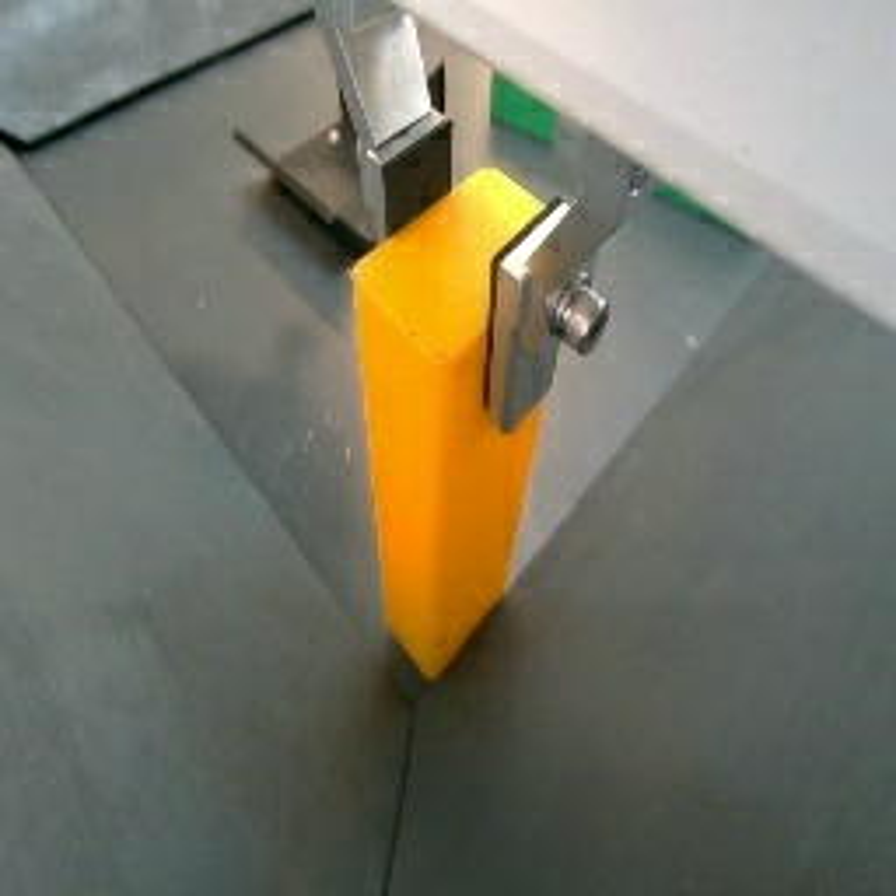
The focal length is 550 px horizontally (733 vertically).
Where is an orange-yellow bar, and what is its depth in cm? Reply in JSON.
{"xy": [449, 488], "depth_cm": 15.4}
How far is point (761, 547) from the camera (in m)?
0.17
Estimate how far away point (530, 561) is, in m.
0.27
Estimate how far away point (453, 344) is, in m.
0.12
